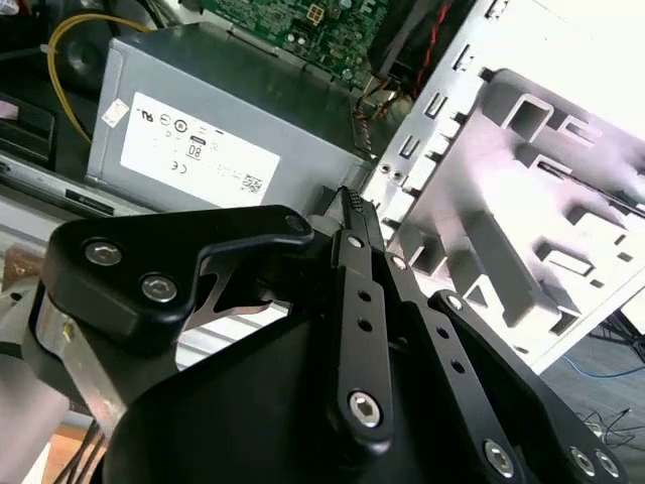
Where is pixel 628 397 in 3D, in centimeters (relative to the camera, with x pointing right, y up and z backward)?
(140.2, -72.6, -180.3)

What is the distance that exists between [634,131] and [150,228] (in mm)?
417

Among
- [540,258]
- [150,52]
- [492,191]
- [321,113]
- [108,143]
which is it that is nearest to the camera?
[150,52]

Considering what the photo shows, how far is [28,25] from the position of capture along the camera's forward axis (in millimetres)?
286

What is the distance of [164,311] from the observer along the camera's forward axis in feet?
0.234

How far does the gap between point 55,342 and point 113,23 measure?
1.061 feet

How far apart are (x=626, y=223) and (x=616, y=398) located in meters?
1.918

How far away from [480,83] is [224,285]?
314 mm

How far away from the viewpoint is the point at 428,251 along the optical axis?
39.8cm

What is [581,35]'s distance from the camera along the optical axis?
0.311 meters

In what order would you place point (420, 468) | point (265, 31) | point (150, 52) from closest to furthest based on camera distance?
point (420, 468) → point (150, 52) → point (265, 31)

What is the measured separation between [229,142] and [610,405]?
229.6cm

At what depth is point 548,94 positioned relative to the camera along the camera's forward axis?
33.1 cm

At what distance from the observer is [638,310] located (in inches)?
52.19

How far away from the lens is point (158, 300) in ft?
0.237

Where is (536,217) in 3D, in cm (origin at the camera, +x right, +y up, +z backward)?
(21.2, 2.1, -39.0)

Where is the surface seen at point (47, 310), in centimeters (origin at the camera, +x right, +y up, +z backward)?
(-5.5, -1.4, -7.9)

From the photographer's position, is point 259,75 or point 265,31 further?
point 265,31

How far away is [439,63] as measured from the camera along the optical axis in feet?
0.559

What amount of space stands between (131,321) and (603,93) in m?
0.402

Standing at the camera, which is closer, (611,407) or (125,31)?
(125,31)

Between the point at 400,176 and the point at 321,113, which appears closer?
the point at 400,176

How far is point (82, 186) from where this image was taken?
0.710ft
